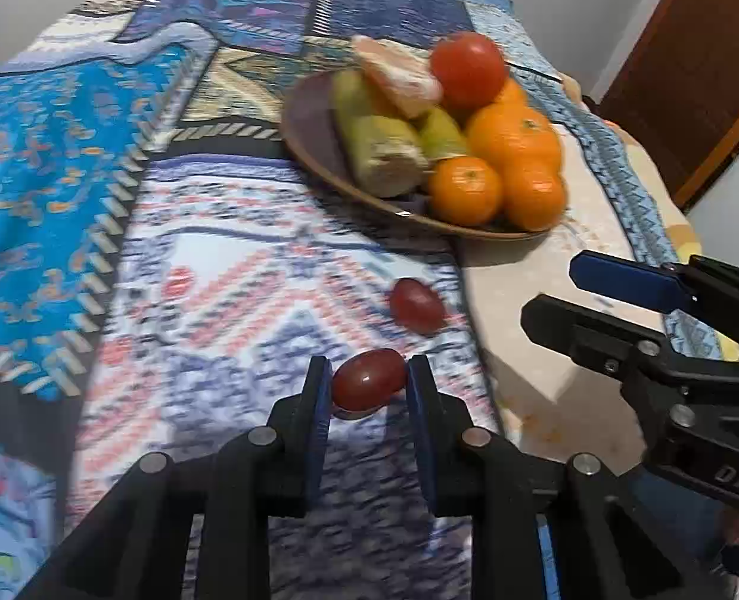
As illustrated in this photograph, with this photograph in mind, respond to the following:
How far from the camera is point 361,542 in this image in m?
0.11

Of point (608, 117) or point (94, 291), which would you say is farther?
point (608, 117)

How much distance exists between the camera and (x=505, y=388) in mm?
152

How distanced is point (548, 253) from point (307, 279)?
141mm

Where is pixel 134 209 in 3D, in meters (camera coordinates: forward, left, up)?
(0.152, 0.117, 0.043)

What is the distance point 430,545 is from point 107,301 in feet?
0.54

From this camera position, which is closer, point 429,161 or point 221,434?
point 221,434

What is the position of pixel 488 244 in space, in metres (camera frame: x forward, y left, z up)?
(0.190, -0.065, 0.030)

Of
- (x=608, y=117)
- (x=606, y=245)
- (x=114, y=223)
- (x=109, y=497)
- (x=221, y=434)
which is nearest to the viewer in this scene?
(x=109, y=497)

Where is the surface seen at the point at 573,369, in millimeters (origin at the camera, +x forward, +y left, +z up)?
(164, -104, -37)

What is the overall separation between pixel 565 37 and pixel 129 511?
2.09 m

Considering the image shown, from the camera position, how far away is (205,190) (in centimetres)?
16.2

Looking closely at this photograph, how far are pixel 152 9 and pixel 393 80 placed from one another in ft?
1.02

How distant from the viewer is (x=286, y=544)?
0.10 metres

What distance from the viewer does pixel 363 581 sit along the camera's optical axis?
0.323 feet

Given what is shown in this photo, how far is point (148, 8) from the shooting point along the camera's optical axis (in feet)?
0.75

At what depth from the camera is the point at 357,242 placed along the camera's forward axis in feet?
0.57

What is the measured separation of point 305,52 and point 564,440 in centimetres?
34.8

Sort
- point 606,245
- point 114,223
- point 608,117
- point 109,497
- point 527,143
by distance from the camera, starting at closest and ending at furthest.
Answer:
1. point 109,497
2. point 114,223
3. point 527,143
4. point 606,245
5. point 608,117

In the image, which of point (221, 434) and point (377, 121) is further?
point (377, 121)

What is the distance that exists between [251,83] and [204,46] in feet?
0.22

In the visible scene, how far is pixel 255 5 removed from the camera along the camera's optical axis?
28.5cm

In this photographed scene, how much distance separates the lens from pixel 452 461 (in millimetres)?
75
